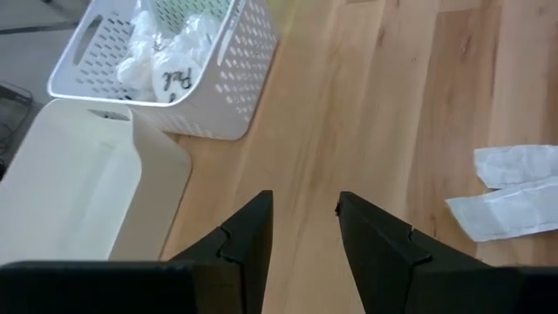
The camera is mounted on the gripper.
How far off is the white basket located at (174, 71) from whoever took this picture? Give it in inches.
10.0 inches

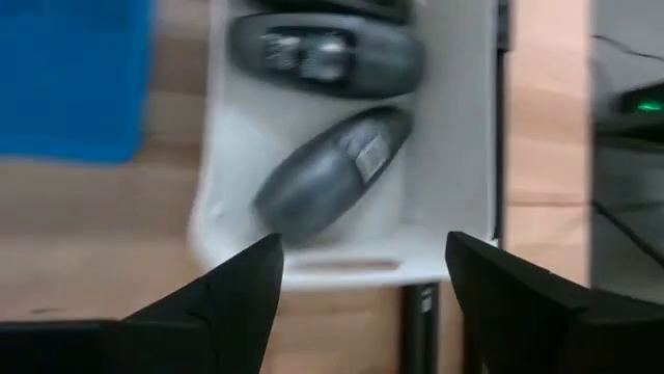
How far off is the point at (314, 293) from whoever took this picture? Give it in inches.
8.6 inches

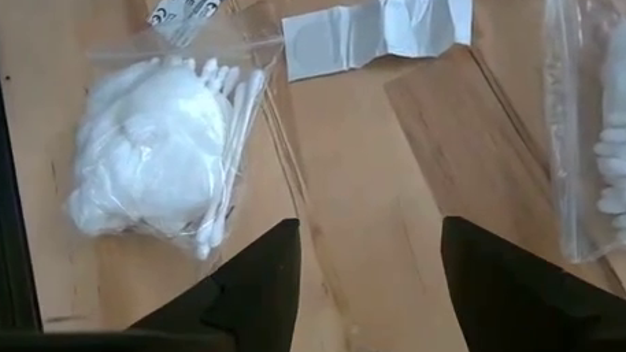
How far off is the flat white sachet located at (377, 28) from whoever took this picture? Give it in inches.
6.8 inches

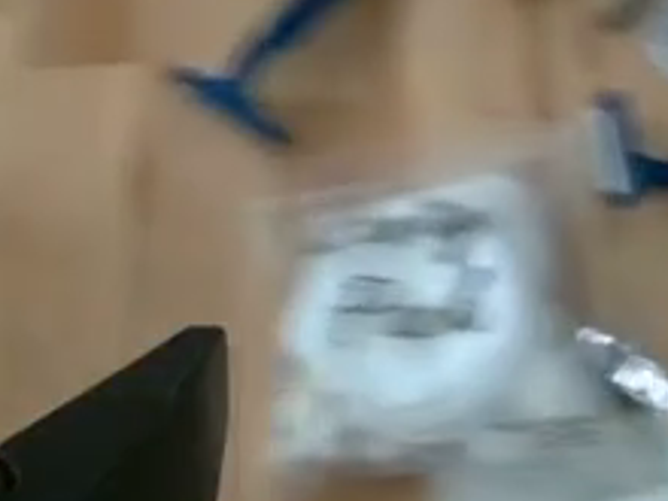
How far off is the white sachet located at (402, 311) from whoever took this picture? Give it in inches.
9.4 inches

